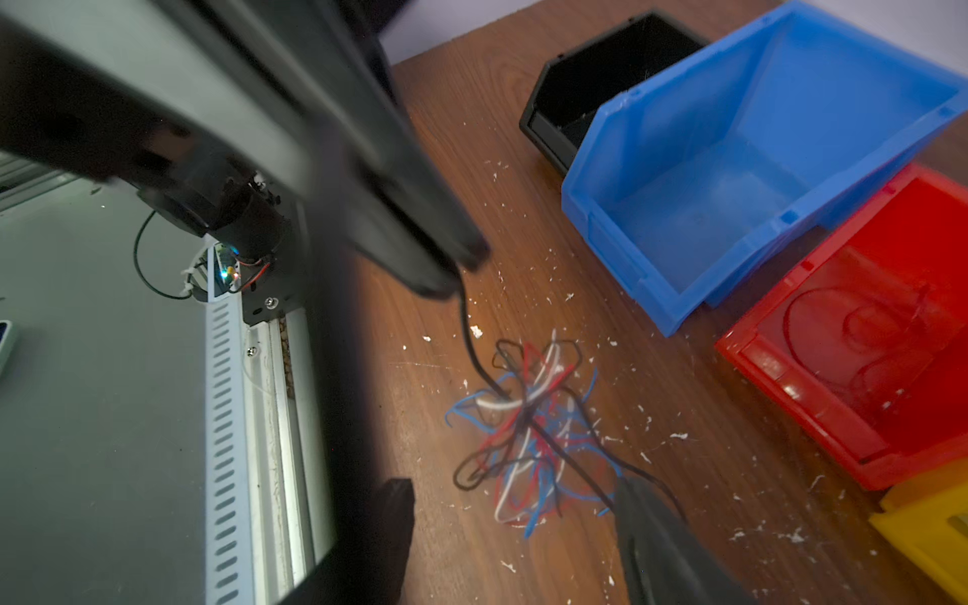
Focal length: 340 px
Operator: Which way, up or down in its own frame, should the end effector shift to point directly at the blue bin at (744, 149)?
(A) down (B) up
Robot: B
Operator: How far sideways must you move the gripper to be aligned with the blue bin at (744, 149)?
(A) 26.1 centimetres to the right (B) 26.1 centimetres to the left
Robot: A
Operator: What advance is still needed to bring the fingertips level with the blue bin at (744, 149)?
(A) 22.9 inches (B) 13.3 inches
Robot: B
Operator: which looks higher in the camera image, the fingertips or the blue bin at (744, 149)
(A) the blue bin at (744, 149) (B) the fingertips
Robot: A
